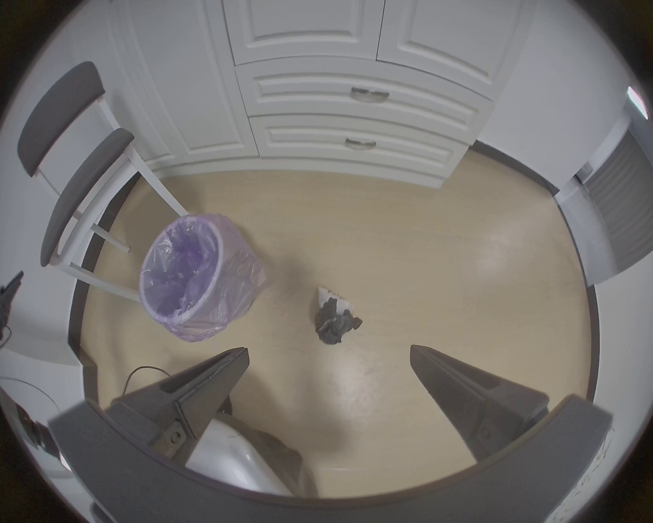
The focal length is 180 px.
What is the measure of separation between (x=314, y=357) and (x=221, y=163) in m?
0.880

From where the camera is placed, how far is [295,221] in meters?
0.611

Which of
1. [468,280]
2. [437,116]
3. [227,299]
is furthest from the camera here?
[468,280]

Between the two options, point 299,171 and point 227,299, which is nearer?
point 227,299

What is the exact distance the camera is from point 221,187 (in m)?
0.683

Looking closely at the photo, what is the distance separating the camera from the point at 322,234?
0.592 m

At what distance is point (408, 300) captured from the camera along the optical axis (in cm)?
51.0

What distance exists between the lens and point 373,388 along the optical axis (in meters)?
0.416

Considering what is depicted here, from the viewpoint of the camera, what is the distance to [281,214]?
623mm

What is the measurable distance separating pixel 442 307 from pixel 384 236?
1.010ft

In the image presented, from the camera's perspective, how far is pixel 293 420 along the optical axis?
0.379 m

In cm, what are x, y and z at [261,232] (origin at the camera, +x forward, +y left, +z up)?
(59.5, 22.8, 10.6)

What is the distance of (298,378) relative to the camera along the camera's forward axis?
42.5cm

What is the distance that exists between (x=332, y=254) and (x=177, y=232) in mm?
434

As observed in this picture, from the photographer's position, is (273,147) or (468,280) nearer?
(468,280)

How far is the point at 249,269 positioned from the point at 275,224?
0.294 metres

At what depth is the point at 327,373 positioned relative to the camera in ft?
1.419

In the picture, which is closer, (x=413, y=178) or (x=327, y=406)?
(x=327, y=406)

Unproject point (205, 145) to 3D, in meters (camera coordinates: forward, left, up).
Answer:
(0.567, 0.513, 0.493)

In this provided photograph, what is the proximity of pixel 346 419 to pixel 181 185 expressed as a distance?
1.195 metres

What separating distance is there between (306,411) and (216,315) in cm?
35.6

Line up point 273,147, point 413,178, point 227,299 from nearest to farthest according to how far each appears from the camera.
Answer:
point 227,299 < point 273,147 < point 413,178

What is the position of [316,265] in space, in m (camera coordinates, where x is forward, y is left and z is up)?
(0.551, 0.030, -0.009)
